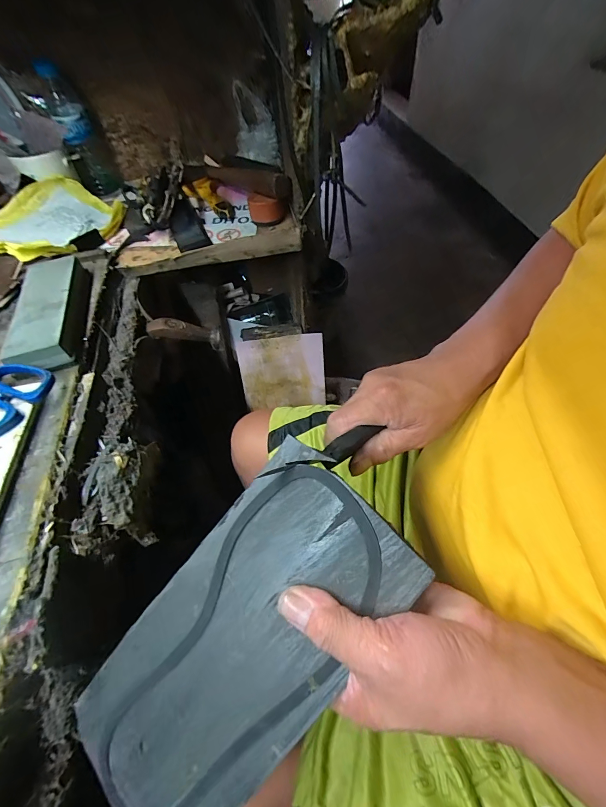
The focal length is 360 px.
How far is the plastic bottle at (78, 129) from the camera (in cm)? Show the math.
Opposite edges: (42, 60), (110, 196)
Actual span ≈ 26.5 cm
Apparent span = √((110 − 42)² + (196 − 60)²) = 152 px
Depth = focal length × actual span ÷ apparent span = 360 × 26.5 ÷ 152 = 62.8 cm
